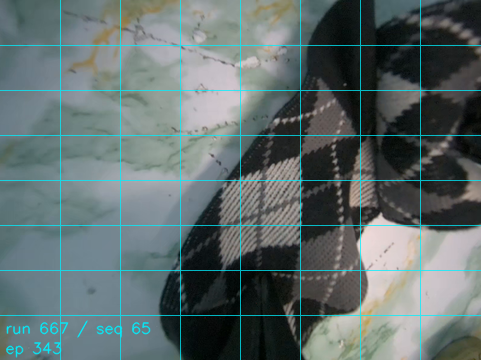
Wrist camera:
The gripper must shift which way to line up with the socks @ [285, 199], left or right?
The answer is right.

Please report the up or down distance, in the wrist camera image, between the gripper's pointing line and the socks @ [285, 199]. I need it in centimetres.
Roughly 4.0 cm up.

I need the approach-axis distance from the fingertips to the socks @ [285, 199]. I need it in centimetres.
Roughly 0.6 cm ahead of the tips.

